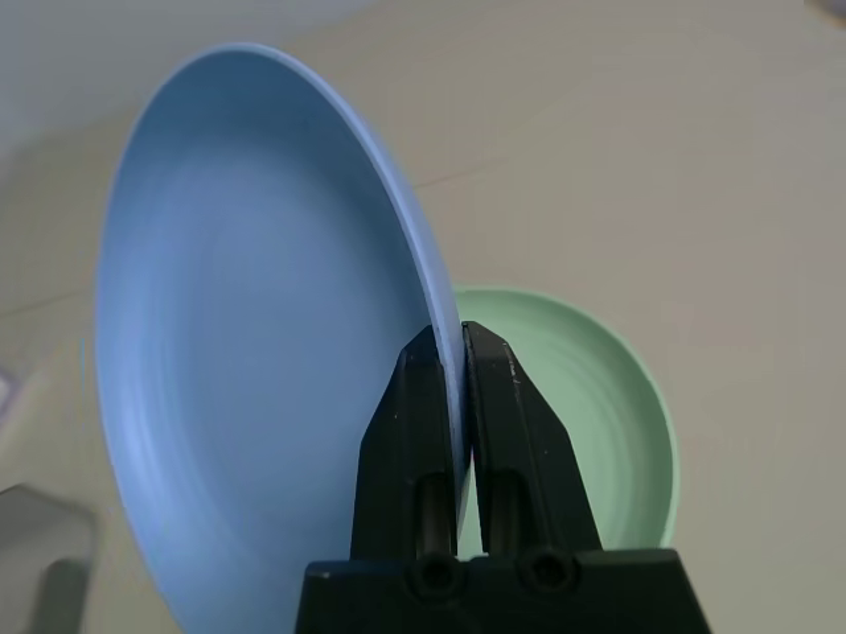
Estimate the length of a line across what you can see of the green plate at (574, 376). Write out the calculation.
Actual span ≈ 12.8 cm
Endpoints: (521, 292), (672, 533)
Span in pixels = √((672 - 521)² + (533 - 292)²) = 284 px
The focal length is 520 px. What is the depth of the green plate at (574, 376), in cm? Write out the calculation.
Depth = focal length × actual span / span in pixels = 520 × 12.8 / 284 = 23.4 cm
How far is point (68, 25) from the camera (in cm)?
73.2
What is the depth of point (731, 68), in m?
0.38
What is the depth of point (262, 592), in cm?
16.7
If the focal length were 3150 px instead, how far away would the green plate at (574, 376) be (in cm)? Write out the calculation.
Depth = focal length × actual span / span in pixels = 3150 × 12.8 / 284 = 142.0 cm
